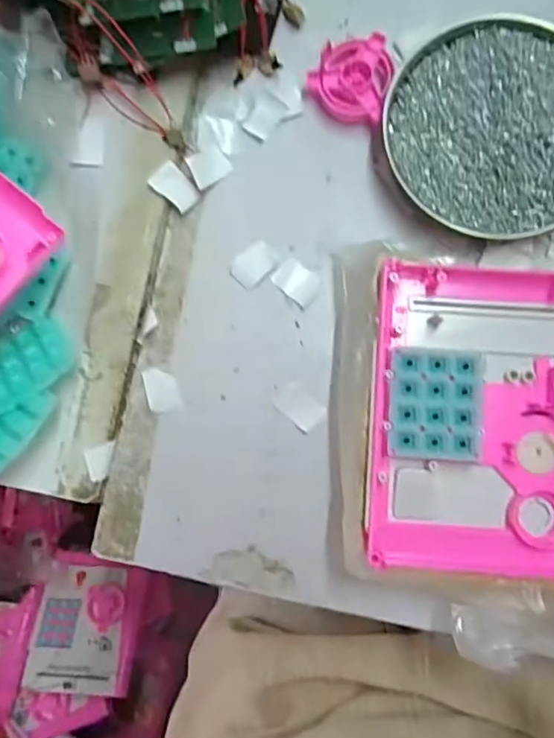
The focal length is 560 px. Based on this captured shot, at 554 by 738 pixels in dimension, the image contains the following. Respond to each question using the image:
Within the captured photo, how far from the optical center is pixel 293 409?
0.34 m

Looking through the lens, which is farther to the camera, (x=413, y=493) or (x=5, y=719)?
(x=5, y=719)

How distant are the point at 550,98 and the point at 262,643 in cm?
41.0

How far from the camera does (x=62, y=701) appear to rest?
69.0 cm

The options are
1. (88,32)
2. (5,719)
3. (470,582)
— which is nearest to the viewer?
(470,582)

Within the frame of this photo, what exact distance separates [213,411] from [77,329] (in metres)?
0.10

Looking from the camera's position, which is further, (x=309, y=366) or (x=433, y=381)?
(x=309, y=366)

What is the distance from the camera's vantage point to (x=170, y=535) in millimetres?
340

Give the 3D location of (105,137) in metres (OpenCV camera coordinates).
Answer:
(-0.109, -0.148, 0.359)

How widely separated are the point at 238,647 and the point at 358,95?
39.1cm

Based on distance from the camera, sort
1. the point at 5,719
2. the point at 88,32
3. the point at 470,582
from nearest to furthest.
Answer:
1. the point at 470,582
2. the point at 88,32
3. the point at 5,719

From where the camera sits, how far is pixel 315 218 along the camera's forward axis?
1.169ft

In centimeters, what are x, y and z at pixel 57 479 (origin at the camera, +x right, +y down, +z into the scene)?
(-13.3, 6.7, 33.9)

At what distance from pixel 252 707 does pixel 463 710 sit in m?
0.14

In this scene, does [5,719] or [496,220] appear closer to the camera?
[496,220]

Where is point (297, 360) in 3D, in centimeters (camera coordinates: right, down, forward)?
(1.3, -0.5, 34.6)

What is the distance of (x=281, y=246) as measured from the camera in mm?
354

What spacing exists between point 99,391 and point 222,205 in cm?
14.1

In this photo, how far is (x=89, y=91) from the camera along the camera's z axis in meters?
0.36

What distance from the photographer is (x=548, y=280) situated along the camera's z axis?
1.011 feet

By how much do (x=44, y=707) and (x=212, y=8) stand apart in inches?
30.32

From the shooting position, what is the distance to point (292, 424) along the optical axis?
34.2 centimetres

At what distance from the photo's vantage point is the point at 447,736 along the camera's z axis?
35.2 cm
